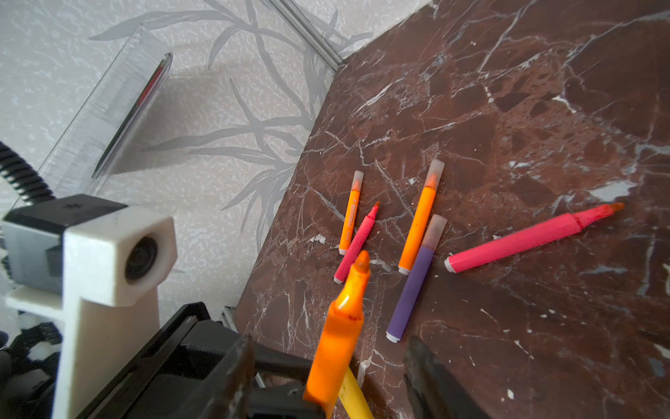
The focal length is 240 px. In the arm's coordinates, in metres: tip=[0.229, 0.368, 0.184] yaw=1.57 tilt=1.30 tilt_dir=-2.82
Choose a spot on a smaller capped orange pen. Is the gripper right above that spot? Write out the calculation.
Smaller capped orange pen: at (351, 214)
Going straight down, the gripper lands at: (332, 348)
Gap right in the picture ≈ -0.106 m (measured in the arm's xy plane; from this camera angle, the point appears right of the landing spot)
Gap up in the picture ≈ 0.208 m
Picture right, in the arm's axes = (cos(yaw), sin(yaw)) = (cos(1.57), sin(1.57)) = (0.001, 1.000)
Picture up, in the arm's axes = (-sin(yaw), cos(yaw)) = (-1.000, 0.001)
Move = gap right × picture right + gap up × picture up = -0.106 × (0.001, 1.000) + 0.208 × (-1.000, 0.001) = (-0.208, -0.106) m
Target = tip + move = (0.229, 0.368) + (-0.208, -0.106) = (0.021, 0.262) m
Distance to move = √((-0.208)² + (-0.106)²) = 0.233 m
Lined up (within 0.02 m)? 0.233 ≥ 0.02, so no
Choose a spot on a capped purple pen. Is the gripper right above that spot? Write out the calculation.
Capped purple pen: at (417, 279)
Going straight down, the gripper lands at: (332, 348)
Gap right in the picture ≈ -0.029 m (measured in the arm's xy plane; from this camera angle, the point appears right of the landing spot)
Gap up in the picture ≈ 0.083 m
Picture right, in the arm's axes = (cos(yaw), sin(yaw)) = (cos(1.57), sin(1.57)) = (0.001, 1.000)
Picture up, in the arm's axes = (-sin(yaw), cos(yaw)) = (-1.000, 0.001)
Move = gap right × picture right + gap up × picture up = -0.029 × (0.001, 1.000) + 0.083 × (-1.000, 0.001) = (-0.083, -0.029) m
Target = tip + move = (0.229, 0.368) + (-0.083, -0.029) = (0.146, 0.339) m
Distance to move = √((-0.083)² + (-0.029)²) = 0.088 m
Lined up (within 0.02 m)? 0.088 ≥ 0.02, so no
